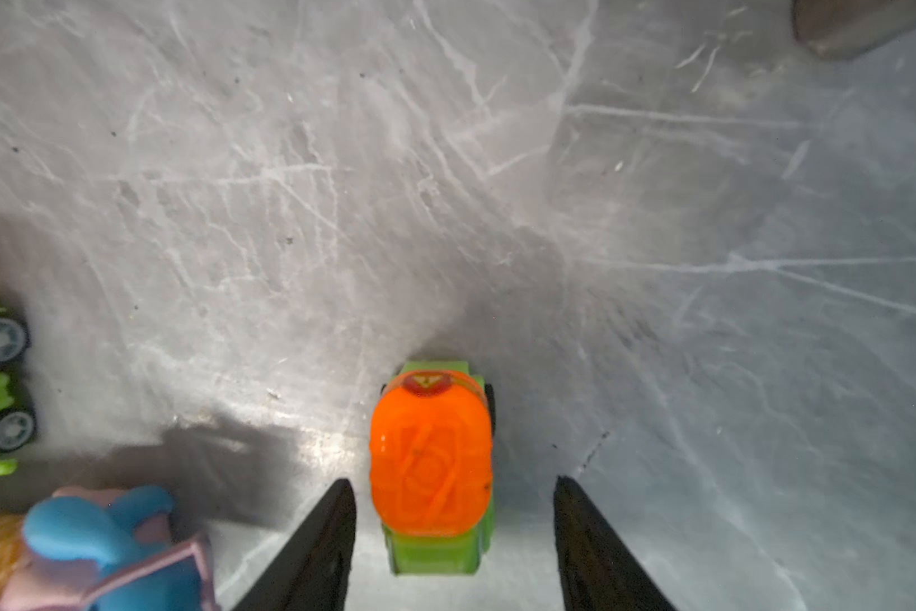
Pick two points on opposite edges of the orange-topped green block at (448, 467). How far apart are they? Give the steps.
True span ≈ 2.5 cm
Edges: (369, 469), (492, 467)
Apparent span = sqrt((492 - 369)^2 + (469 - 467)^2) = 123 px
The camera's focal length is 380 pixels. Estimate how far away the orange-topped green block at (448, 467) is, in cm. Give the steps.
Depth = focal length * true span / apparent span = 380 * 2.5 / 123 = 7.7 cm
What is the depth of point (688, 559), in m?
0.11
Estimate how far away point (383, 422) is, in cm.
7.6
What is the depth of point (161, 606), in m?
0.08
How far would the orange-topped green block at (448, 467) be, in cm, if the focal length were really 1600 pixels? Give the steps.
Depth = focal length * true span / apparent span = 1600 * 2.5 / 123 = 32.5 cm
